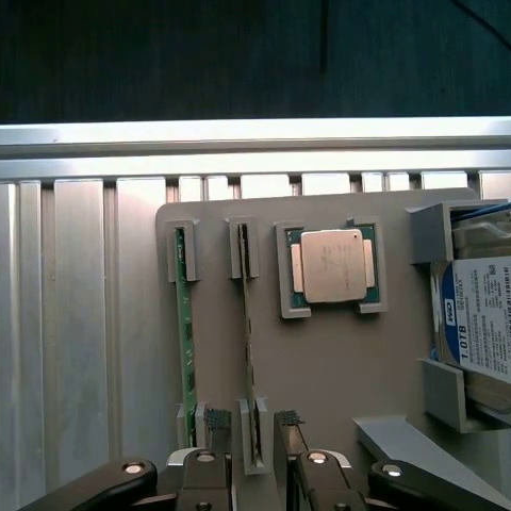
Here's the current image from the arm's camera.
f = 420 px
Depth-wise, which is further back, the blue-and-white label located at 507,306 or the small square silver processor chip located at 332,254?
The small square silver processor chip

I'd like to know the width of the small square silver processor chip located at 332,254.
3.7 centimetres

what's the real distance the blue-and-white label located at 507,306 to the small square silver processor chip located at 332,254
9.2 centimetres

